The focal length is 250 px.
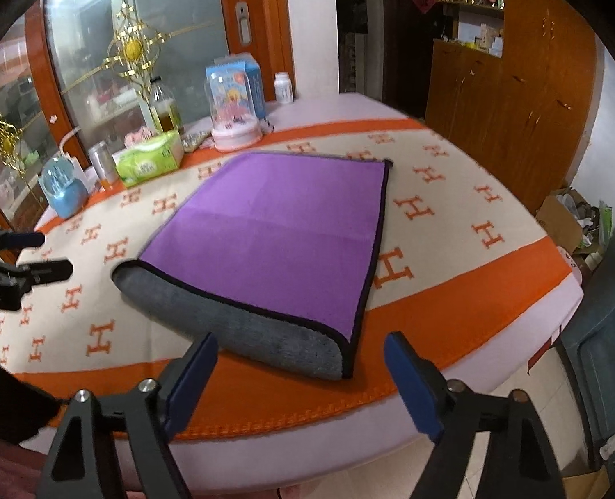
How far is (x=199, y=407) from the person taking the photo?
170 millimetres

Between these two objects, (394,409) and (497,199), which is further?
(497,199)

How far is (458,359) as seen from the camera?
186 millimetres

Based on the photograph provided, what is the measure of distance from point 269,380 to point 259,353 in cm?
2.5

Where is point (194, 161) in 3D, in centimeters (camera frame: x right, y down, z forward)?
(-23.3, -18.8, 46.4)

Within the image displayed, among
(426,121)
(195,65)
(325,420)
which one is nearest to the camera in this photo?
(325,420)

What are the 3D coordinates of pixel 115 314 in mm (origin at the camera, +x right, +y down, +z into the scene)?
(-234, 75, 231)

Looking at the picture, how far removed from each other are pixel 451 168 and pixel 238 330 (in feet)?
1.464

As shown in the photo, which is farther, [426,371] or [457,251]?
[457,251]

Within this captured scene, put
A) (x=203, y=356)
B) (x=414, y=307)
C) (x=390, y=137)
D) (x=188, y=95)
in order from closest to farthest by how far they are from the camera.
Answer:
(x=203, y=356) → (x=414, y=307) → (x=390, y=137) → (x=188, y=95)

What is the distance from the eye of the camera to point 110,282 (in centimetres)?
26.5

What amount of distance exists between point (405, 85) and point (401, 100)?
0.752 ft

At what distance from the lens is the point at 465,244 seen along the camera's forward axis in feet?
0.907

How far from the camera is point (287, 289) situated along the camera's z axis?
24.4cm

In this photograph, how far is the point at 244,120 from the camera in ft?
1.513

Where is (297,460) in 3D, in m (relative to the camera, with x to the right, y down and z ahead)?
(-0.006, 0.161, 0.142)

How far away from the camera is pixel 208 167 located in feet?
1.429

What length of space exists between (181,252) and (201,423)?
0.202m

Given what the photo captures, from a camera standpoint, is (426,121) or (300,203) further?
(426,121)

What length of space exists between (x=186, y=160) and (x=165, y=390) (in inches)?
20.27

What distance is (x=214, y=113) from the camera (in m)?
0.431

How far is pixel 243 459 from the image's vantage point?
0.141 meters

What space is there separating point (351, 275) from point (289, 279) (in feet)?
0.207
